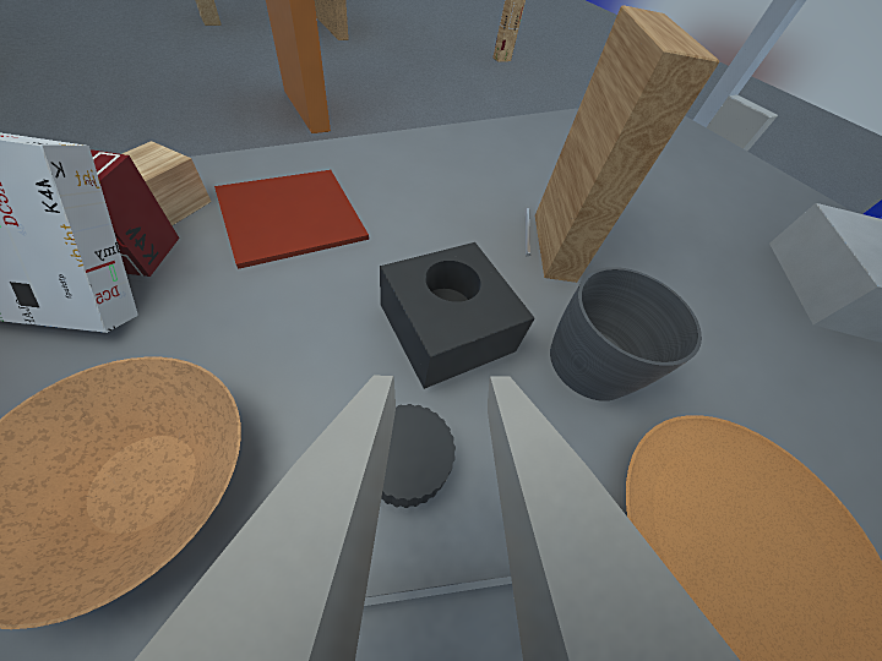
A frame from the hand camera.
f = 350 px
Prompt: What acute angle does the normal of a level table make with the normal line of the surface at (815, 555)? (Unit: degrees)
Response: 0 degrees

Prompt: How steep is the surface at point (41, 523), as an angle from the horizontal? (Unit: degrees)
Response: 45 degrees

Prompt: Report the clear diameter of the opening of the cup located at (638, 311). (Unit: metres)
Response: 0.069 m

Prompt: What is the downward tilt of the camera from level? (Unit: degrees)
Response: 54 degrees

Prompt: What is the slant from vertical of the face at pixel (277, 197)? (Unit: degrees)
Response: 90 degrees

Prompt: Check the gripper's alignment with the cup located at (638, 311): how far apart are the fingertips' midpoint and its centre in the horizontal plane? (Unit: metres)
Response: 0.143 m

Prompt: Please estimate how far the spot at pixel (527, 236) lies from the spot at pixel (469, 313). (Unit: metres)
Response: 0.148 m

